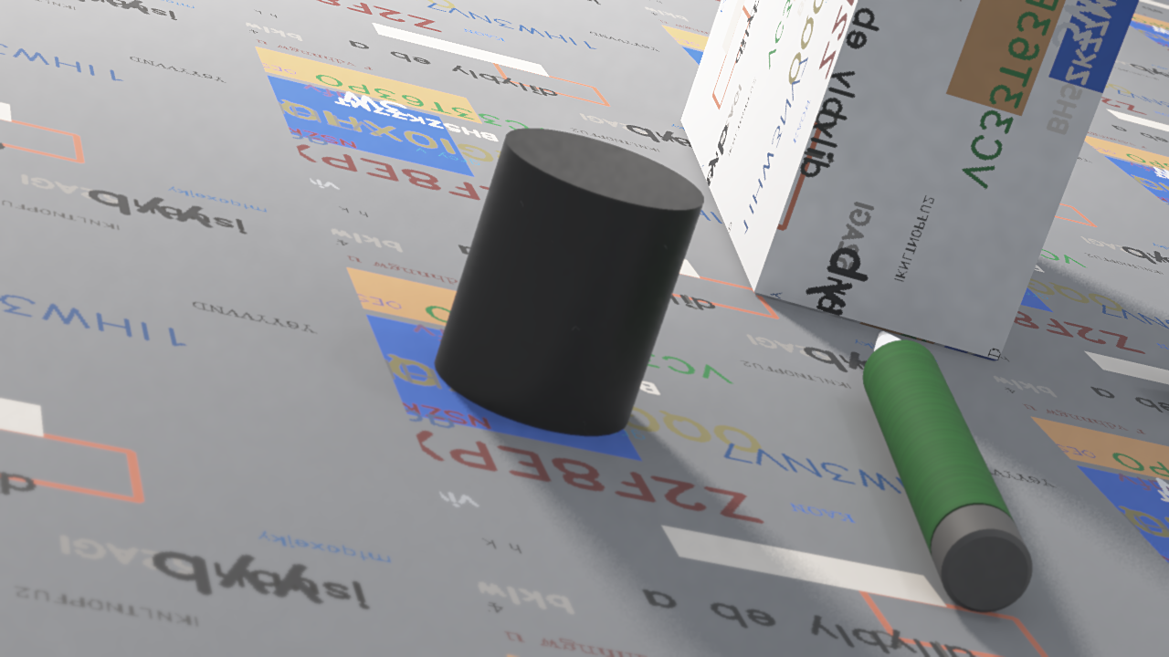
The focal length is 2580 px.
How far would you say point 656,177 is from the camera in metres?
0.48

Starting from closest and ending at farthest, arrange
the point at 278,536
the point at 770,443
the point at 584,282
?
1. the point at 278,536
2. the point at 584,282
3. the point at 770,443

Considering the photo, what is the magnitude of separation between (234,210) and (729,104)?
7.23 inches

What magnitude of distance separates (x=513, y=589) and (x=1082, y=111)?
0.24 metres

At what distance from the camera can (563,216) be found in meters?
0.46

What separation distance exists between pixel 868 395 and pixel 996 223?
0.08 m

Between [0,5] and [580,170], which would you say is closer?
[580,170]

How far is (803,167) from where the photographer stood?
1.927ft

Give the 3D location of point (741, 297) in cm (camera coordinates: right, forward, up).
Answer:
(3.6, 59.2, 0.7)

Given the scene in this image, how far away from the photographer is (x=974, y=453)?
0.49 metres

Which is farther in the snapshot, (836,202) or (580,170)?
(836,202)

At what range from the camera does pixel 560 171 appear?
0.46 meters

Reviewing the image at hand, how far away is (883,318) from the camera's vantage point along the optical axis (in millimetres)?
601

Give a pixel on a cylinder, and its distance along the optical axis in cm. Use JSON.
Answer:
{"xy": [567, 282], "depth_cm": 46.3}

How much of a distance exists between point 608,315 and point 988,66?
0.16 m

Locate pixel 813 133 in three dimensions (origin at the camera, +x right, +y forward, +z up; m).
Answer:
(0.052, 0.585, 0.044)

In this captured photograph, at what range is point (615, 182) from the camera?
1.539 ft

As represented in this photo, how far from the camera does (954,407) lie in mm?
510
